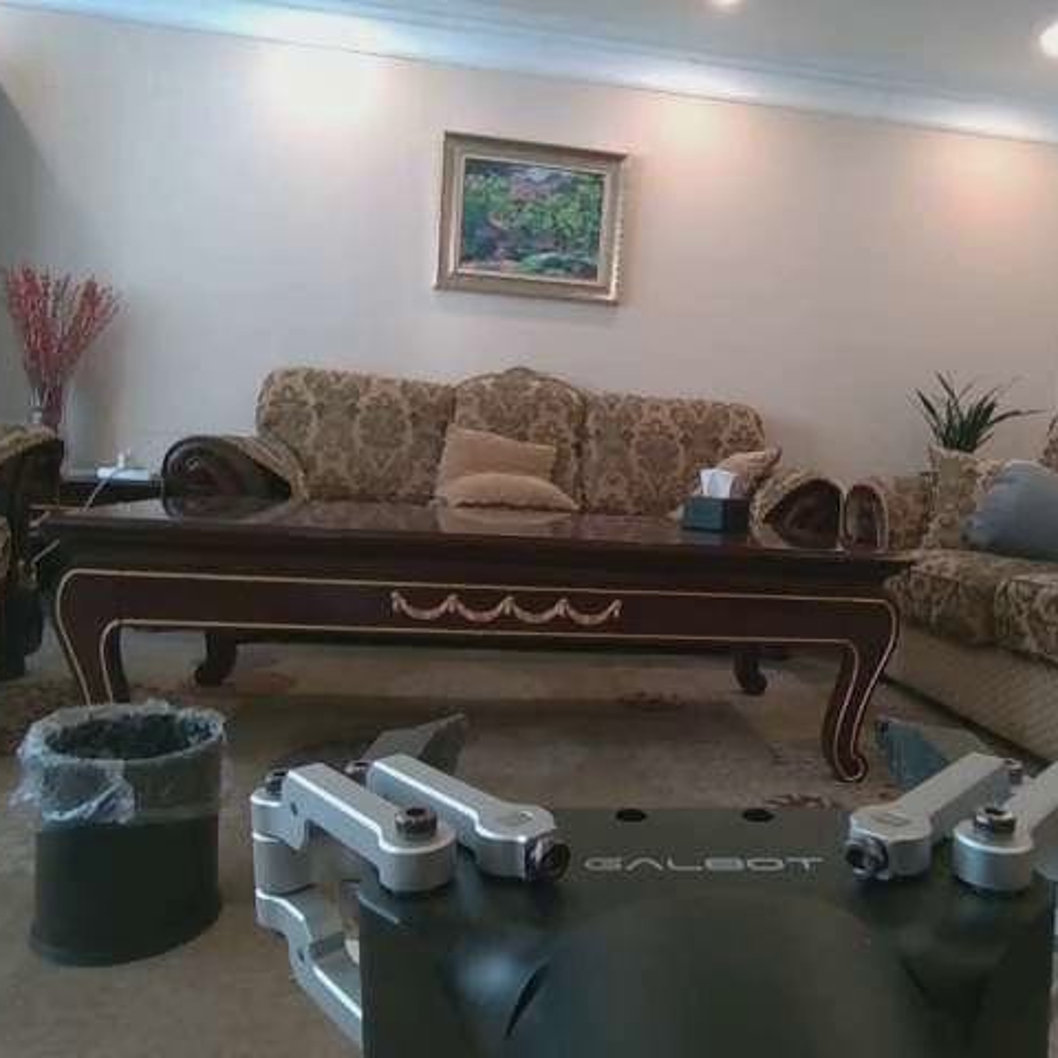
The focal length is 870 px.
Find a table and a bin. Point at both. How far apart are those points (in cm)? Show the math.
Table: pixel (468, 569), depth ≈ 170.9 cm
Bin: pixel (126, 827), depth ≈ 107.0 cm
Gap in the image plane ≈ 43.0 cm
Depth gap = 170.9 - 107.0 = 63.9 cm
Distance = √(gap in the image plane² + depth gap²) = √(43.0² + 63.9²) = 77.0 cm
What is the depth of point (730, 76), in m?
3.819
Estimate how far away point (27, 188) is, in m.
3.419
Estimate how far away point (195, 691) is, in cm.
226.8
